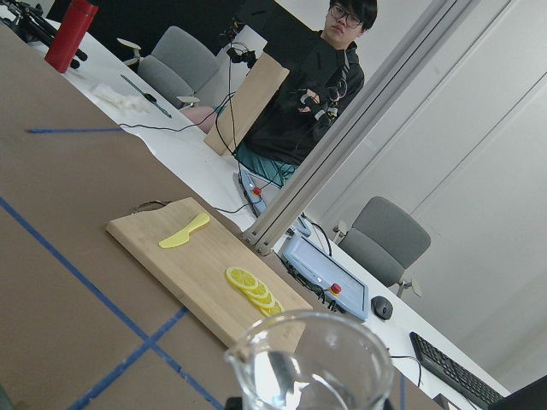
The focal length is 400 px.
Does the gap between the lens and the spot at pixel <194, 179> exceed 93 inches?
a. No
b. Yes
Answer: a.
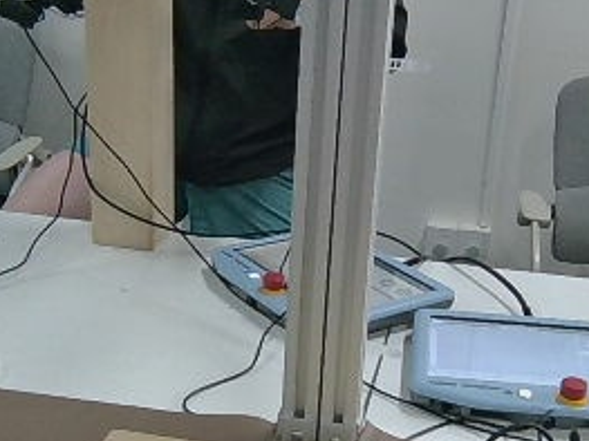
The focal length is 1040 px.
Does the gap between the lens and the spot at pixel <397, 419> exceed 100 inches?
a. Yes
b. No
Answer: b.
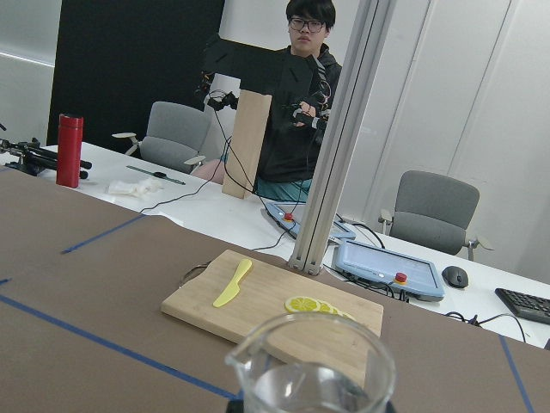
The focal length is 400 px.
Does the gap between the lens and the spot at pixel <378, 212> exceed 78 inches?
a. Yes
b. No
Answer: a.
